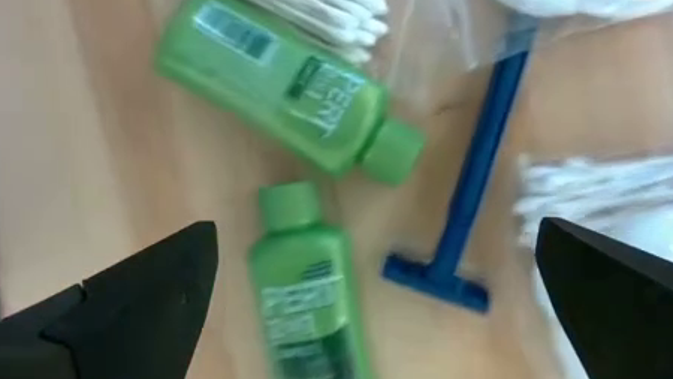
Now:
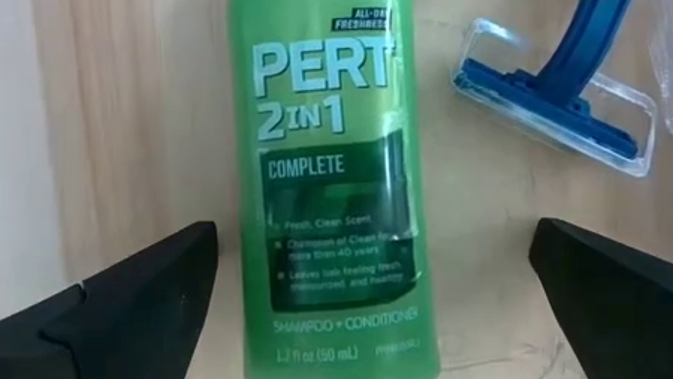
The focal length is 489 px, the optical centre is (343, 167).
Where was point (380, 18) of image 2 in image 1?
[327, 266]
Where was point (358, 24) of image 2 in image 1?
[315, 273]
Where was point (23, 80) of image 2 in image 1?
hidden
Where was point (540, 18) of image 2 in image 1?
[430, 224]
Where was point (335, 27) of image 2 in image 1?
[303, 277]
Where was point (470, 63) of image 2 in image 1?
[388, 261]
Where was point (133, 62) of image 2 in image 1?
hidden
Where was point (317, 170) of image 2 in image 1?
[303, 353]
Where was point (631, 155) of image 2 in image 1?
[487, 307]
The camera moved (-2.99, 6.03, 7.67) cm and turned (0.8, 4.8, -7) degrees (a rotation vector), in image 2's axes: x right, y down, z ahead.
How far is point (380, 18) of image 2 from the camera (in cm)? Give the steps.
Match in image 1: (327, 266)
Lens distortion: small
With the camera's turn undone = (327, 266) rotated by (-0.8, -4.8, 7) degrees = (273, 269)
Shift in y = 269 - 18 = 251 px
Pixels from centre = 269 - 167 = 102 px
Depth = (focal length * move down - pixels from centre * move ahead) / shift = (489 * 6.03 - 102 * 7.67) / 251 = (2948.67 - 782.34) / 251 = 2166.33 / 251 = 8.6 cm
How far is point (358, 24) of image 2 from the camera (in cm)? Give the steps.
Match in image 1: (315, 273)
Lens distortion: small
With the camera's turn undone = (315, 273) rotated by (-0.8, -4.8, 7) degrees = (260, 274)
Shift in y = 274 - 24 = 250 px
Pixels from centre = 274 - 167 = 107 px
Depth = (focal length * move down - pixels from centre * move ahead) / shift = (489 * 6.03 - 107 * 7.67) / 250 = (2948.67 - 820.69) / 250 = 2127.98 / 250 = 8.5 cm
